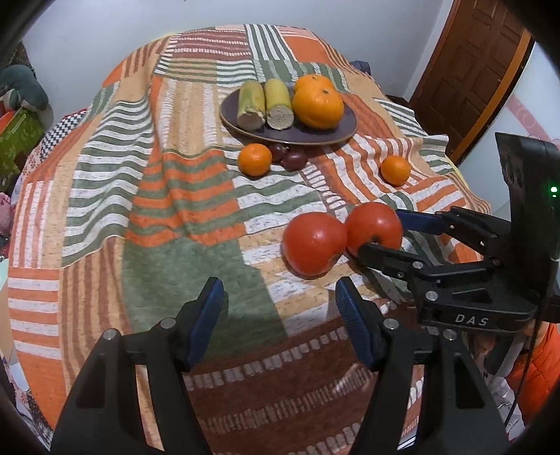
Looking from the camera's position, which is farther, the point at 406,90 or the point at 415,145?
the point at 406,90

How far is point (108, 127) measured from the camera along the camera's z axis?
0.215 m

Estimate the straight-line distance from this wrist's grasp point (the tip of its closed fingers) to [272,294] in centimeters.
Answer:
1.7

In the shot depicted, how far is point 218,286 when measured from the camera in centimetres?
11.1

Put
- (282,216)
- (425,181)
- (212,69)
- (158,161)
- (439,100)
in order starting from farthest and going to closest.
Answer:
1. (439,100)
2. (212,69)
3. (425,181)
4. (158,161)
5. (282,216)

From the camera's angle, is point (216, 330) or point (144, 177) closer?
point (216, 330)

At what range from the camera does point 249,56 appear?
364 millimetres

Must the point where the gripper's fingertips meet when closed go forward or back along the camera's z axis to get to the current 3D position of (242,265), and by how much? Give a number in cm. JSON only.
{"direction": "forward", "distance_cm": 2.5}

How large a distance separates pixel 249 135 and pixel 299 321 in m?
0.192

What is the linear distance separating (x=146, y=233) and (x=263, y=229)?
0.346ft

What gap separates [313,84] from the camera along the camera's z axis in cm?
23.0

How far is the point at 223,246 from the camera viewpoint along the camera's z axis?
0.549 feet

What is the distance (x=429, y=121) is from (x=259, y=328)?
227.4cm

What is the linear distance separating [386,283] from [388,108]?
1.174 ft

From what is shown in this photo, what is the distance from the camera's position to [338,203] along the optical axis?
19.3 centimetres

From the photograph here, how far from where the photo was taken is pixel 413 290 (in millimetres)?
100

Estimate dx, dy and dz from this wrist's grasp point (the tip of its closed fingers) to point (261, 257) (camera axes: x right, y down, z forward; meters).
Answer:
(-0.015, -0.011, 0.033)

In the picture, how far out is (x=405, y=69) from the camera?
1369mm

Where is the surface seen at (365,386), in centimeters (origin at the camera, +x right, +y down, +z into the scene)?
(5.5, 10.4, 10.3)

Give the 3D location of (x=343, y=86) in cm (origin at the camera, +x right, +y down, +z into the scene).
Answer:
(14.4, -32.3, 40.8)

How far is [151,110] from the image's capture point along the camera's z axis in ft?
0.785

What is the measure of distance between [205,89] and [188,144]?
5.84 inches

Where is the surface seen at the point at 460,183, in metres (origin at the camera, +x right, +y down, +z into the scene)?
(0.292, -0.069, 0.256)

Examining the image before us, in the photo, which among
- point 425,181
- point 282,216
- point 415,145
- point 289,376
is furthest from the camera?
point 415,145

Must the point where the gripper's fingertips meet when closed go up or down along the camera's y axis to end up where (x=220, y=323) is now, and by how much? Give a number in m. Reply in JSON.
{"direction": "down", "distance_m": 0.031}

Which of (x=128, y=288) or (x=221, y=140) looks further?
(x=221, y=140)

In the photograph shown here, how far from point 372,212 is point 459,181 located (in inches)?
10.00
